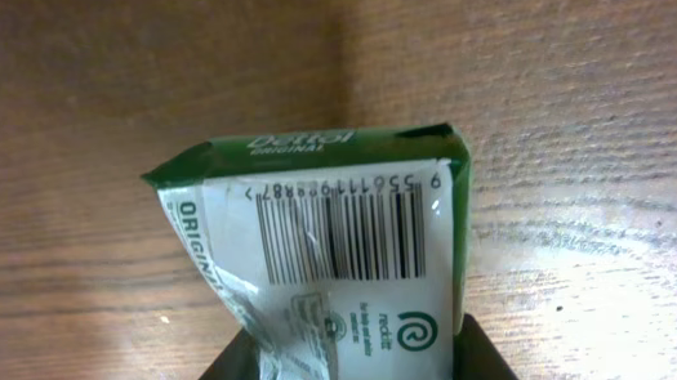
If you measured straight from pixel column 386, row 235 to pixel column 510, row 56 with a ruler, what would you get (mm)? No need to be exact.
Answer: approx. 72 millimeters
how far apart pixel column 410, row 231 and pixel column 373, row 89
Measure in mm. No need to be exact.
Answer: approx. 63 millimeters
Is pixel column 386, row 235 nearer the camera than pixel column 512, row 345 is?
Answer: yes
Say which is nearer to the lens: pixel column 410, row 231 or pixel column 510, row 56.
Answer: pixel column 410, row 231
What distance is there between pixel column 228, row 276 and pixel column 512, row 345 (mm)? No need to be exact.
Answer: approx. 110 millimeters
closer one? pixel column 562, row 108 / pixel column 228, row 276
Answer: pixel column 228, row 276
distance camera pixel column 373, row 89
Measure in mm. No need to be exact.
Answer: approx. 114 millimeters
